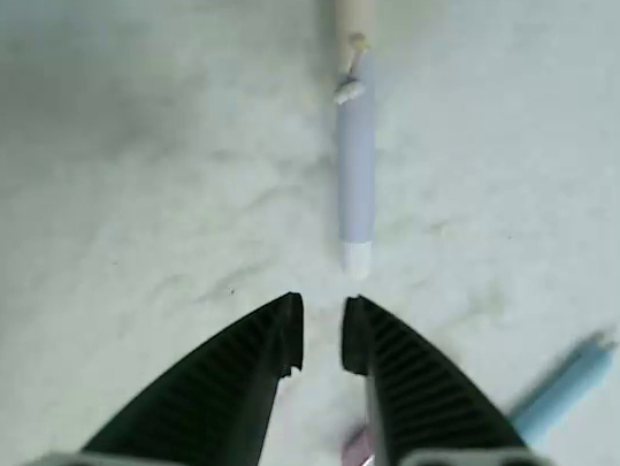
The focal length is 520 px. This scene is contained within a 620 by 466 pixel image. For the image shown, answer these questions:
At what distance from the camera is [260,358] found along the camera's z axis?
11.4 cm

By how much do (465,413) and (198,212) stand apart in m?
0.132

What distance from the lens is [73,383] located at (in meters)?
0.217

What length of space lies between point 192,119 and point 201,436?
119 millimetres

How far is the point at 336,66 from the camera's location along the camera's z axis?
178 millimetres

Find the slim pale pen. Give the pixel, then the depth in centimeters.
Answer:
(354, 170), 18.6 centimeters

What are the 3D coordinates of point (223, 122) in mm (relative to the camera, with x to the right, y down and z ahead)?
(-30, -38, 182)

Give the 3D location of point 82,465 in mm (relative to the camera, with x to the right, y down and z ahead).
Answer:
(-35, 36, 81)

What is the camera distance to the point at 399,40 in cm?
17.6

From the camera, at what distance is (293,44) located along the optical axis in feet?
0.572

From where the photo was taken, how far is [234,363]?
0.368 ft

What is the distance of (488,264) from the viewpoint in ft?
0.664

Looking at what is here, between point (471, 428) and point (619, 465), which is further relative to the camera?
point (619, 465)

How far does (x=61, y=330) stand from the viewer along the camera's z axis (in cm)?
20.9

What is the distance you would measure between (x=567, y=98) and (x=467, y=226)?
2.23 inches

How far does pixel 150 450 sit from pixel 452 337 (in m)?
0.152

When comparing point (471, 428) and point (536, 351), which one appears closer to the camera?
point (471, 428)
